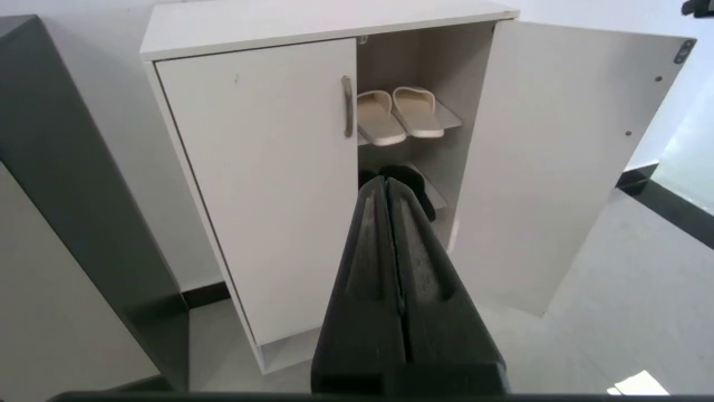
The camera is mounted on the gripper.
the surface at (87, 60) vs the surface at (184, 324) closest: The surface at (87, 60)
the cream slippers at (398, 114) vs the surface at (640, 292) closest: The cream slippers at (398, 114)
the surface at (87, 348) vs the surface at (177, 371) closest: The surface at (87, 348)
the surface at (56, 139) vs the surface at (585, 297) closest: The surface at (56, 139)
straight-line distance the cream slippers at (398, 114) to the surface at (177, 371): 732 mm
